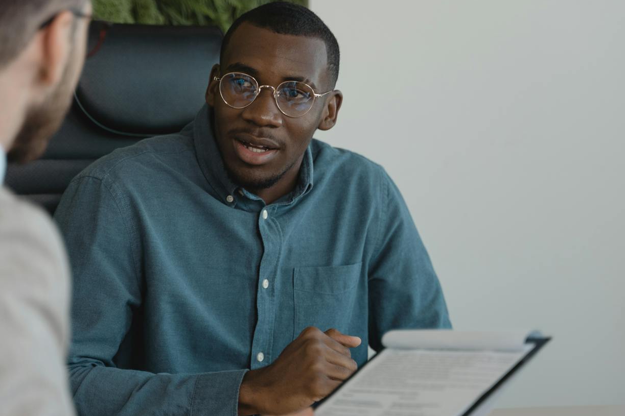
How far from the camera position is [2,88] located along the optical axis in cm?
77

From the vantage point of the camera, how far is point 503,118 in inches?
123

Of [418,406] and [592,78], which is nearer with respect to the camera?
[418,406]

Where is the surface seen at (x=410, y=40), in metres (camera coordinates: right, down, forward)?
(0.32, -0.55, 3.04)

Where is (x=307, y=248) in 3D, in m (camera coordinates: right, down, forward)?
(-0.01, 0.07, 1.69)

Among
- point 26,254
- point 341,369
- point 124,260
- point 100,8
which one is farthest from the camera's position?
point 100,8

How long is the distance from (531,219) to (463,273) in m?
0.30

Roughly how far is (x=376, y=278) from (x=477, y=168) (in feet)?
4.75

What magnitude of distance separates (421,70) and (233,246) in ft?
5.27

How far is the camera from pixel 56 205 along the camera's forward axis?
6.32 ft

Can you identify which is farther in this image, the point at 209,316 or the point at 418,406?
the point at 209,316

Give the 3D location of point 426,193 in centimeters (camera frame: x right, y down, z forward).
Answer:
(38, -5, 308)

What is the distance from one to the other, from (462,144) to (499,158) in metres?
0.14

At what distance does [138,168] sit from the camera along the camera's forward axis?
1.60 meters

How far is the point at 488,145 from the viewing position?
3115 millimetres

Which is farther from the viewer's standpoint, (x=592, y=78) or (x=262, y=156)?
(x=592, y=78)

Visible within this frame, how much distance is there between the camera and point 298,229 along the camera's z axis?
1689mm

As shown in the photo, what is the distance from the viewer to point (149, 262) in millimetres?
1537

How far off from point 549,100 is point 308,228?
1692 mm

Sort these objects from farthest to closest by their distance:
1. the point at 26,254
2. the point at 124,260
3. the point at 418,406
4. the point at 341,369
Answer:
the point at 124,260 → the point at 341,369 → the point at 418,406 → the point at 26,254

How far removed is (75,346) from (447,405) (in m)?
0.77

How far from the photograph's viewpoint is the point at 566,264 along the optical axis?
3176 millimetres

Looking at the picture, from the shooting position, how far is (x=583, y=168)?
10.3ft
